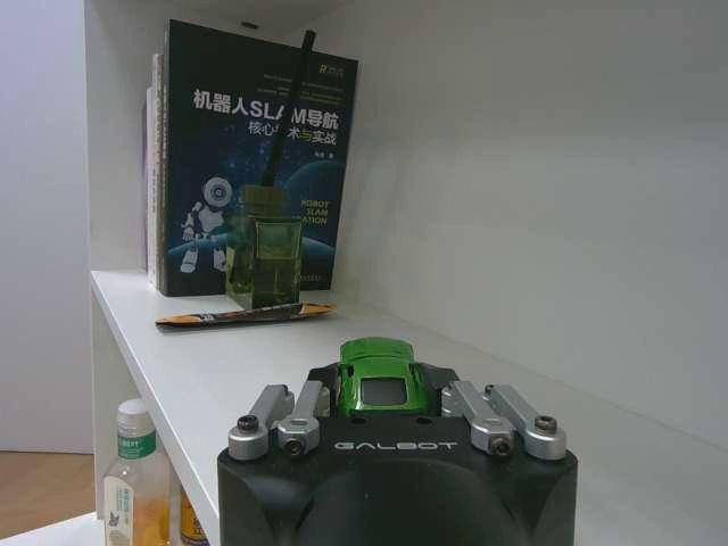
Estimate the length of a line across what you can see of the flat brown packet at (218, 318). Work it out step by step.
Actual span ≈ 14.8 cm
Edges: (157, 325), (330, 308)
Span in pixels = √((330 − 157)² + (325 − 308)²) = 174 px
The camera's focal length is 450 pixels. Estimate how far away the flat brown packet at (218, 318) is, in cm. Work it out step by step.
Depth = focal length × actual span ÷ span in pixels = 450 × 14.8 ÷ 174 = 38.3 cm
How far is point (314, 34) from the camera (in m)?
0.369
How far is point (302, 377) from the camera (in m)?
0.284
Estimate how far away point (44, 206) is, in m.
1.559
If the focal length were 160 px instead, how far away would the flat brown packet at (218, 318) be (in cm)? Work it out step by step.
Depth = focal length × actual span ÷ span in pixels = 160 × 14.8 ÷ 174 = 13.6 cm
